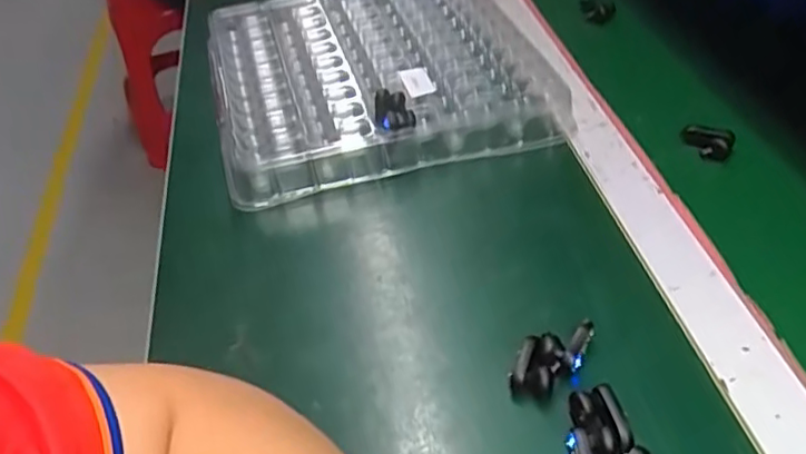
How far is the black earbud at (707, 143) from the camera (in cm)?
49.1
